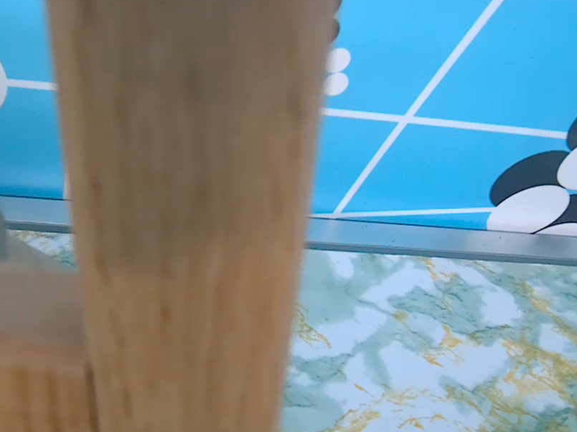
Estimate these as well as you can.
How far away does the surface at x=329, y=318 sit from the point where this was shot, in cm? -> 31.7 centimetres.
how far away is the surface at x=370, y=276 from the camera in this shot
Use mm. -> 348 millimetres.
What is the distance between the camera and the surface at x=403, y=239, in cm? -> 38.3 centimetres.
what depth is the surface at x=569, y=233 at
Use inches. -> 18.4 inches.
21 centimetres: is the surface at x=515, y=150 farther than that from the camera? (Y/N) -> Y.
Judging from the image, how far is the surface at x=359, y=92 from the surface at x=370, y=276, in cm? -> 11.2 centimetres.
